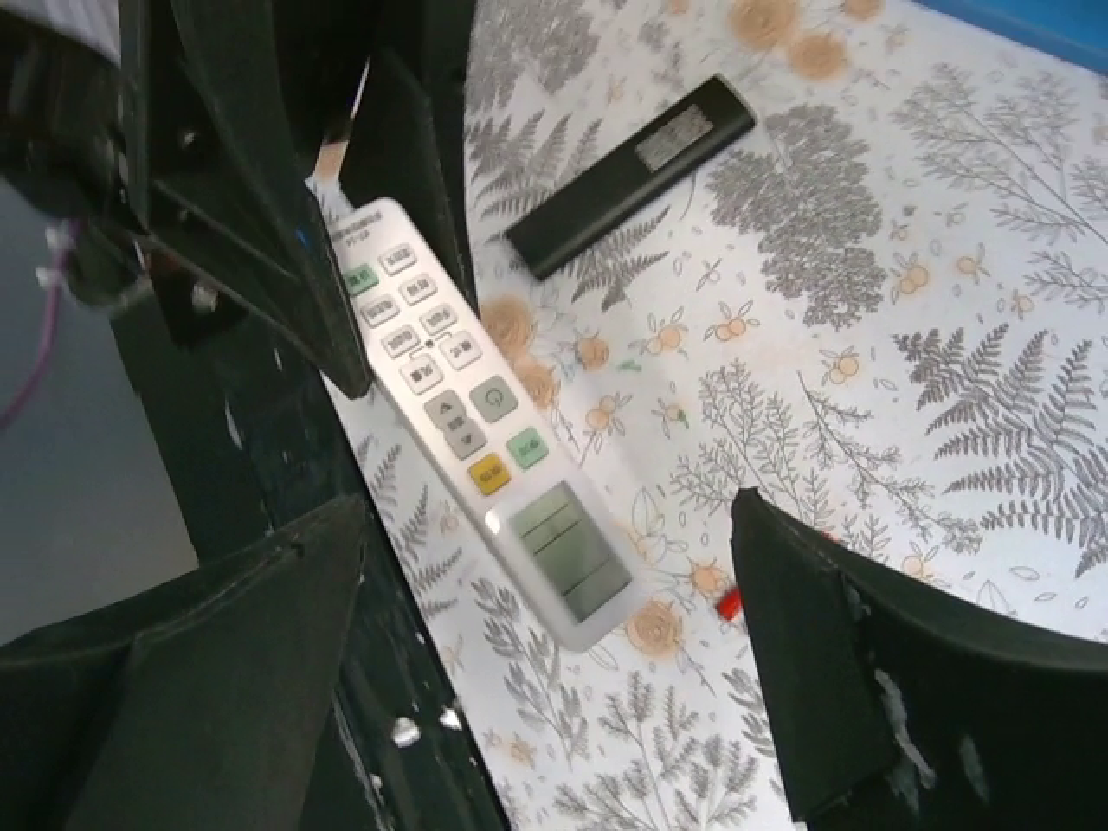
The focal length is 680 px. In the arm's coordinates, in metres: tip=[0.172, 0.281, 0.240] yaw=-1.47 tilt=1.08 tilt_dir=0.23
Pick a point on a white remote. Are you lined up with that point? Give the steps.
White remote: at (541, 515)
Where the gripper would land if lowered vertically: (594, 523)
Error right in the image: about -0.015 m
Error up in the image: about 0.003 m
Image right, in the arm's axes = (cos(yaw), sin(yaw)) = (cos(-1.47), sin(-1.47)) = (0.101, -0.995)
Image up, in the arm's axes = (-sin(yaw), cos(yaw)) = (0.995, 0.101)
Move = error right * image right + error up * image up = -0.015 * (0.101, -0.995) + 0.003 * (0.995, 0.101) = (0.001, 0.015) m
Goal = tip + move = (0.172, 0.281) + (0.001, 0.015) = (0.173, 0.296) m
Length of the move = sqrt(0.001^2 + 0.015^2) = 0.015 m
Lined up (within 0.02 m)? 0.015 < 0.02, so yes
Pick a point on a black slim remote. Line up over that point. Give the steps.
Black slim remote: at (710, 116)
Where the gripper would land if lowered vertically: (594, 523)
Error right in the image: about 0.043 m
Error up in the image: about 0.232 m
Image right, in the arm's axes = (cos(yaw), sin(yaw)) = (cos(-1.47), sin(-1.47)) = (0.101, -0.995)
Image up, in the arm's axes = (-sin(yaw), cos(yaw)) = (0.995, 0.101)
Move = error right * image right + error up * image up = 0.043 * (0.101, -0.995) + 0.232 * (0.995, 0.101) = (0.235, -0.019) m
Goal = tip + move = (0.172, 0.281) + (0.235, -0.019) = (0.407, 0.262) m
Length of the move = sqrt(0.235^2 + (-0.019)^2) = 0.236 m
Lined up already (within 0.02 m)? 0.236 >= 0.02, so no
